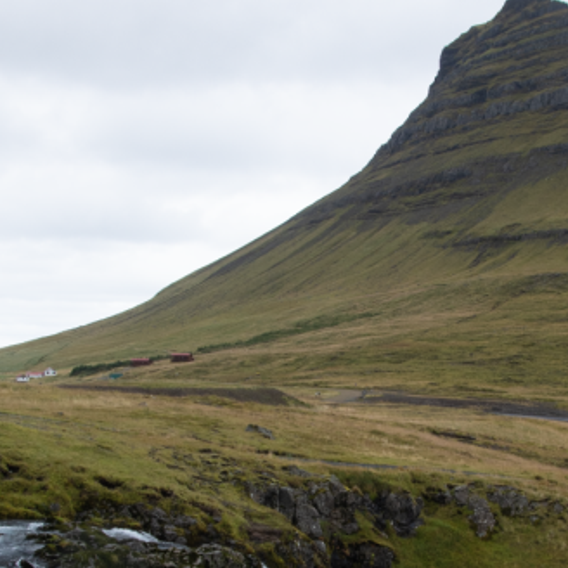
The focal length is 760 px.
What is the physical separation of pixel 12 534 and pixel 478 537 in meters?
23.9

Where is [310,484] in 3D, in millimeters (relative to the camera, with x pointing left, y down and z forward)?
(-1307, 9915, 36567)

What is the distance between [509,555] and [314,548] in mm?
11284

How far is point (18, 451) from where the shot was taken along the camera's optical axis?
31.7 m

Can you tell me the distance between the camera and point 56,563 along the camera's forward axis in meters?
21.3

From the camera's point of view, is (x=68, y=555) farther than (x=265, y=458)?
No

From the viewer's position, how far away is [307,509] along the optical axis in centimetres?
3472

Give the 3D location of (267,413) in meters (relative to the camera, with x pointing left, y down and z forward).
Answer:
(1.32, 10.89, 62.91)

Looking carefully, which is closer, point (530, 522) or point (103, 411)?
point (530, 522)

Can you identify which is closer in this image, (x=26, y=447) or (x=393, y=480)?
(x=26, y=447)

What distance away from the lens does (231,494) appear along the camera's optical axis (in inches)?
1317

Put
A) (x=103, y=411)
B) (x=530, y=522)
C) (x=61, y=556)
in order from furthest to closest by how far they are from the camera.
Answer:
(x=103, y=411) > (x=530, y=522) > (x=61, y=556)

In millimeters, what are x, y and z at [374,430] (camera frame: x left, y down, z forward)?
(-7340, 11924, 59945)

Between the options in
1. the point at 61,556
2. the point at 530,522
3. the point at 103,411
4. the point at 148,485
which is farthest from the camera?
the point at 103,411

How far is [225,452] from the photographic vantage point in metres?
40.5

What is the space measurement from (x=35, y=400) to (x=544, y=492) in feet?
112

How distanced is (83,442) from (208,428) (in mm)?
13485

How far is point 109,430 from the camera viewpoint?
42663 millimetres

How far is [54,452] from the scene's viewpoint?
108ft

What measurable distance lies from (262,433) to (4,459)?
21.7m

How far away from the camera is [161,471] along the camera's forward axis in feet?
110

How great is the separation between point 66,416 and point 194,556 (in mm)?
25290

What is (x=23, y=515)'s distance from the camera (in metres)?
26.4
